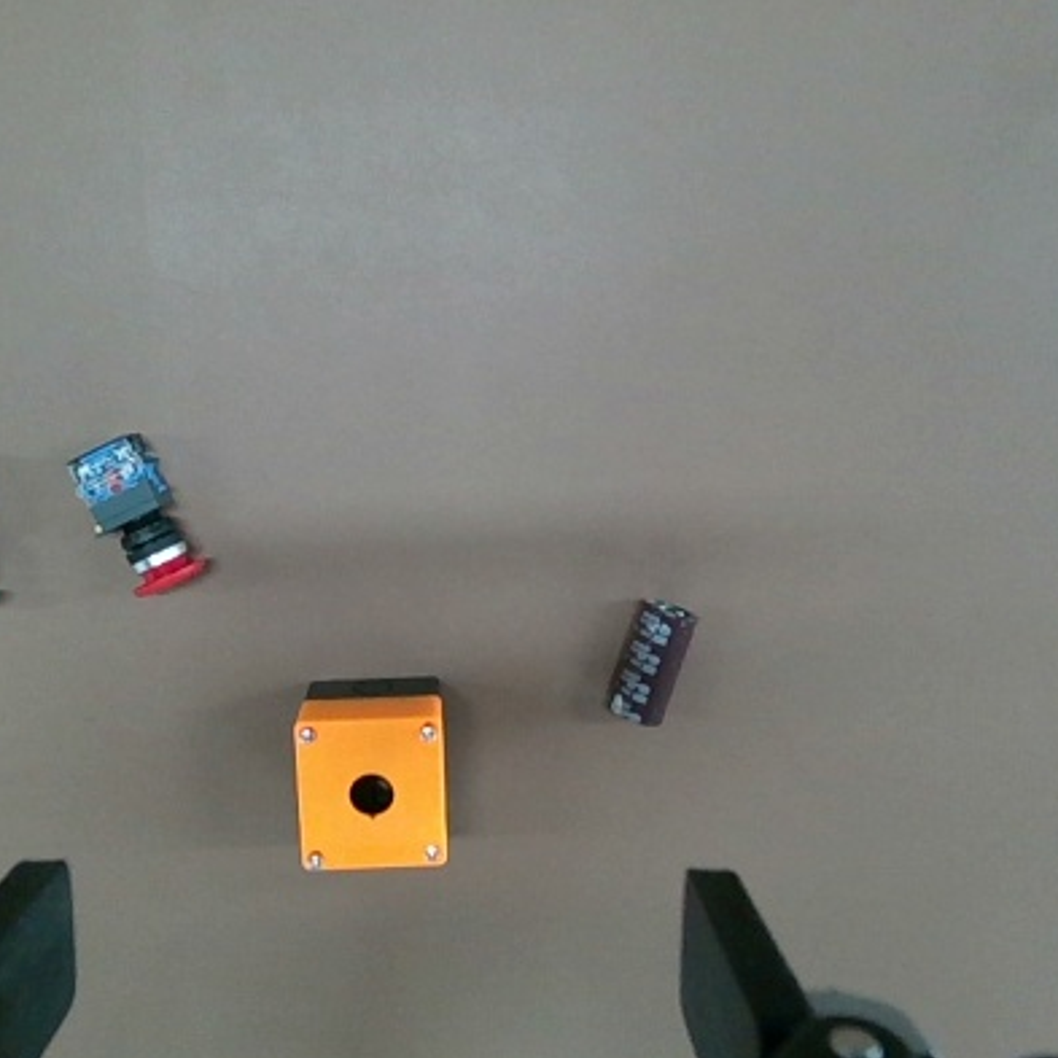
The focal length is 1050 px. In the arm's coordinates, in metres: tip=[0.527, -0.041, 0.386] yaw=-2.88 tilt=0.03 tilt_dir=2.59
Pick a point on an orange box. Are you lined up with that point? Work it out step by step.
Orange box: at (370, 738)
Going straight down, the gripper lands at: (413, 527)
Offset right in the image ≈ -0.022 m
Offset up in the image ≈ -0.094 m
Image right, in the arm's axes = (cos(yaw), sin(yaw)) = (cos(-2.88), sin(-2.88)) = (-0.966, -0.259)
Image up, in the arm's axes = (-sin(yaw), cos(yaw)) = (0.259, -0.966)
Move = offset right * image right + offset up * image up = -0.022 * (-0.966, -0.259) + (-0.094) * (0.259, -0.966) = (-0.003, 0.097) m
Goal = tip + move = (0.527, -0.041) + (-0.003, 0.097) = (0.524, 0.056) m
Distance to move = sqrt((-0.003)^2 + 0.097^2) = 0.097 m
Lined up (within 0.02 m)? 0.097 >= 0.02, so no
